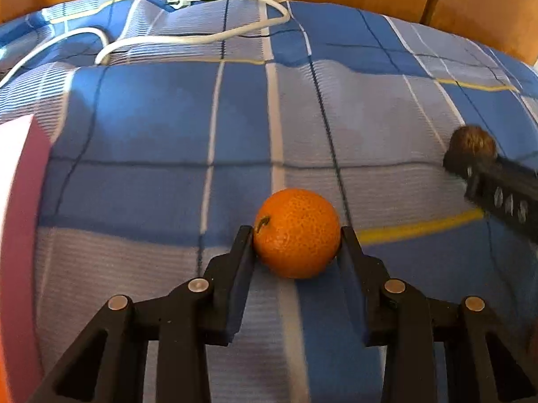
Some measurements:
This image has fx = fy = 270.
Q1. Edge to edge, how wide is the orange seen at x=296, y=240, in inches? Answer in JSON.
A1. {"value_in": 1.3}

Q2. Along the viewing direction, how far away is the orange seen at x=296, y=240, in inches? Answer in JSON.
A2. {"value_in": 3.8}

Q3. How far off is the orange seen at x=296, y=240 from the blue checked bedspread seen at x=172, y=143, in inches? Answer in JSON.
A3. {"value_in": 4.1}

